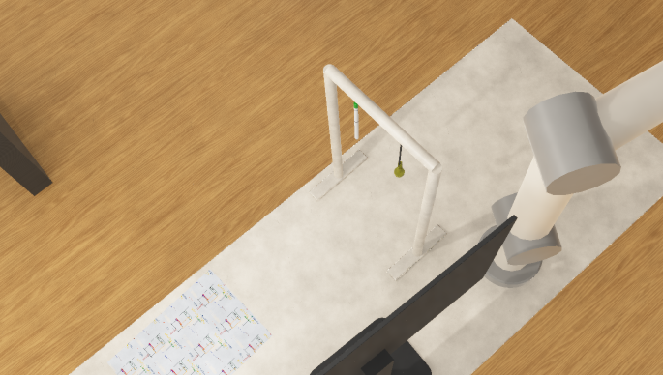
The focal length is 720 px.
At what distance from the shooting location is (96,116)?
2.491 metres

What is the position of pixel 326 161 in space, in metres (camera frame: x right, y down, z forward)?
(-0.016, -0.085, 2.385)

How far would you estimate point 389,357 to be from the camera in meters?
1.248

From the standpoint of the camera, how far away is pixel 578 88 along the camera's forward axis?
68.77 inches

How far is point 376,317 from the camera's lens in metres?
1.557

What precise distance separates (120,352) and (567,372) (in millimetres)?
1280

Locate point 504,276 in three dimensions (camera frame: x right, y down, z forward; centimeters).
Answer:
(37.0, 19.1, 154.3)

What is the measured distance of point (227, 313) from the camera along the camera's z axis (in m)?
1.573

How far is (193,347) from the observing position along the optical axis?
1.548 metres

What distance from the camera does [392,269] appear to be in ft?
5.195

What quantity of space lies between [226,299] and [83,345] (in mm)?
834

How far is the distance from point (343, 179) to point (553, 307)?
2.928ft

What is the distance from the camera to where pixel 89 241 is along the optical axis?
231.5 cm

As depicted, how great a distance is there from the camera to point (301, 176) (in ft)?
7.774

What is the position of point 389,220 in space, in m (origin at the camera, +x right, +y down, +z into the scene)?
(0.132, 0.076, 1.639)
